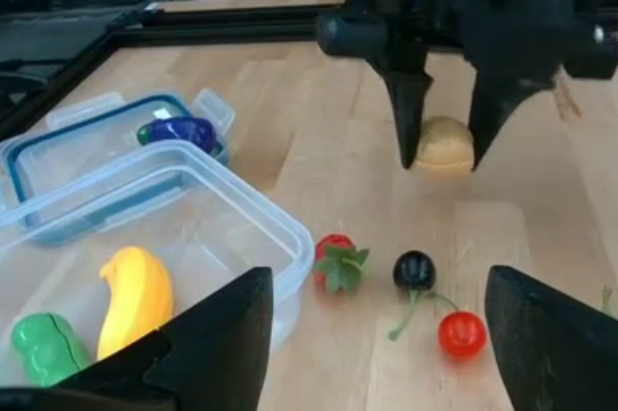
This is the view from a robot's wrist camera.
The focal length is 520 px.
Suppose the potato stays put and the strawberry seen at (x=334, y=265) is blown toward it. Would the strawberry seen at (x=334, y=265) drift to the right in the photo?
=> Yes
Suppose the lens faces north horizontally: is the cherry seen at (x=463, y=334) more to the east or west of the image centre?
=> East
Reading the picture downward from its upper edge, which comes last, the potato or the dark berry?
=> The dark berry
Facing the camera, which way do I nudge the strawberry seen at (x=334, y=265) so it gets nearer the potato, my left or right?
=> Left
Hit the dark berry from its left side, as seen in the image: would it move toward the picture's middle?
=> No
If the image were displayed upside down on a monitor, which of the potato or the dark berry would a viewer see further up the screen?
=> The dark berry
